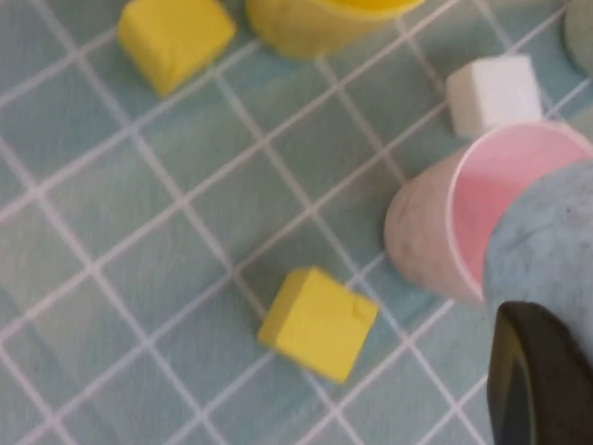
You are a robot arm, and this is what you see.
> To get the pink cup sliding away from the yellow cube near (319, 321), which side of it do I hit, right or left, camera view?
Left
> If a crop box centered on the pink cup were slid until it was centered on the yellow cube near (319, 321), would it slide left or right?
Left
